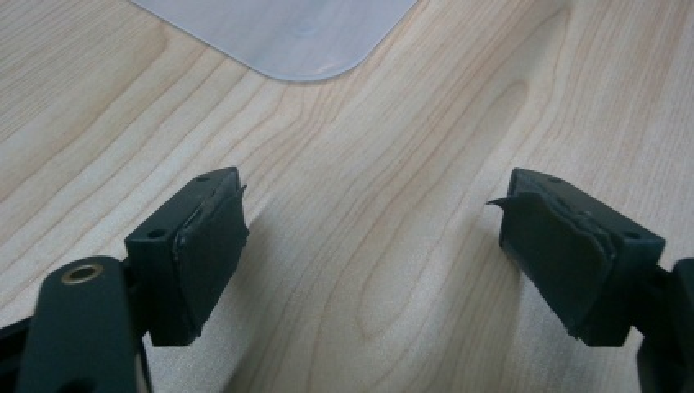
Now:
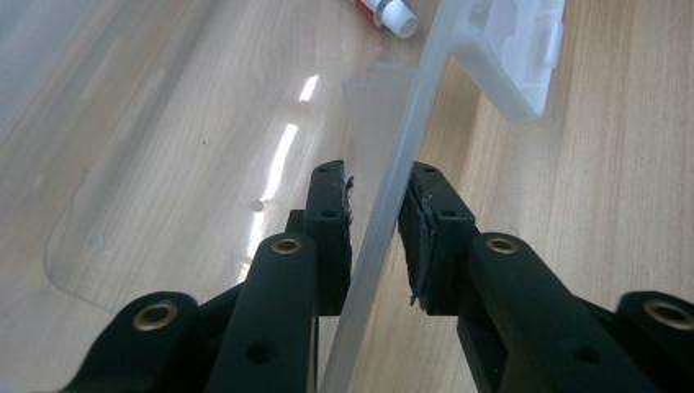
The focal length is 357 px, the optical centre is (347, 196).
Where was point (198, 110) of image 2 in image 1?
out of view
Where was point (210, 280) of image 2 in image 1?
out of view
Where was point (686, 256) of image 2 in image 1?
out of view
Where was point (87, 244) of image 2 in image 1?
out of view
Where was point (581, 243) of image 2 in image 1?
[639, 35]
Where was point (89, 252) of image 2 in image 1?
out of view
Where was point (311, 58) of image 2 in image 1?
out of view
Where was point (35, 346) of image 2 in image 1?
out of view
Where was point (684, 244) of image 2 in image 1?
out of view
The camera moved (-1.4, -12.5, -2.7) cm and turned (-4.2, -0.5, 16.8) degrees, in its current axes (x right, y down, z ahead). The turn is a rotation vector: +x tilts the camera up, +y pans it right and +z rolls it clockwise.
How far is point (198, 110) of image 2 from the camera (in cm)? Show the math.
Match in image 1: out of view, so can't triangulate
Depth by eye ≈ 20.8 cm
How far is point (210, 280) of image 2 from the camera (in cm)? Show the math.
Match in image 1: out of view, so can't triangulate
Depth by eye ≈ 17.2 cm
